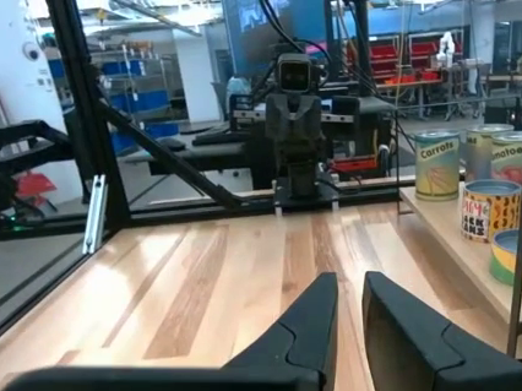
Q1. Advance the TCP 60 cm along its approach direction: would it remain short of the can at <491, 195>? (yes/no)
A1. no

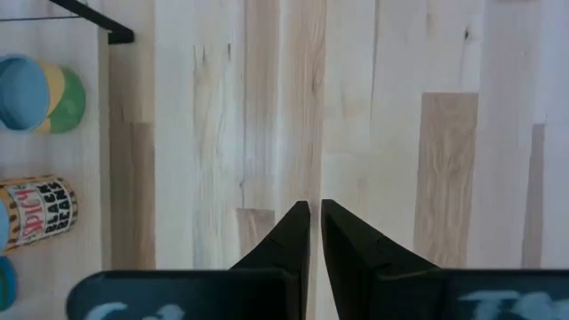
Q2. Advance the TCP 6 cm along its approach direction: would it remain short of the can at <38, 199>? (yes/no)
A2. yes

